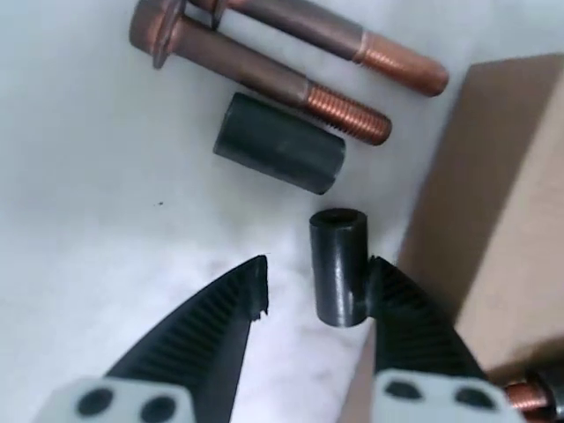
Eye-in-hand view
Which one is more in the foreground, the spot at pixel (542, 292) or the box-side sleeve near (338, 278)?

the box-side sleeve near (338, 278)

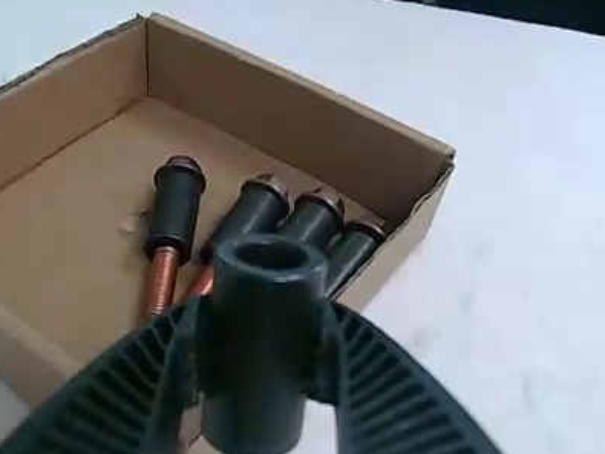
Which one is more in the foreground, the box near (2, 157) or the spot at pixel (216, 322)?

the spot at pixel (216, 322)

